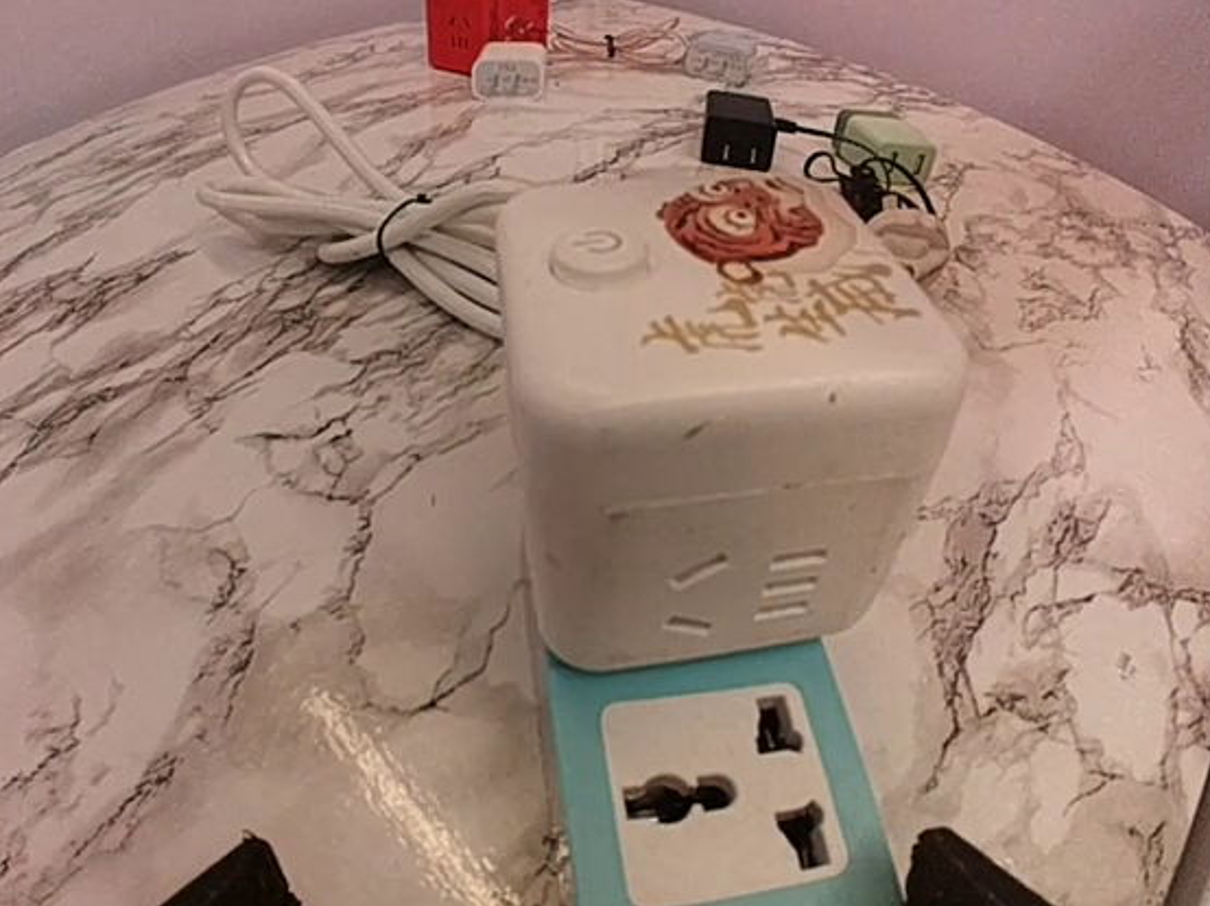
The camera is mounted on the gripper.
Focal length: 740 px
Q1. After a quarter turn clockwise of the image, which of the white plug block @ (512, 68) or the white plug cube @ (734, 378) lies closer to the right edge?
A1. The white plug block

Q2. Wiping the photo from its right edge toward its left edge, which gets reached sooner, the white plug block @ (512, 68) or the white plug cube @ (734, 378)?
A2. The white plug cube

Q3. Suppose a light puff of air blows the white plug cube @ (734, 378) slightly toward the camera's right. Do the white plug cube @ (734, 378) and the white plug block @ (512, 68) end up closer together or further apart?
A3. Further apart

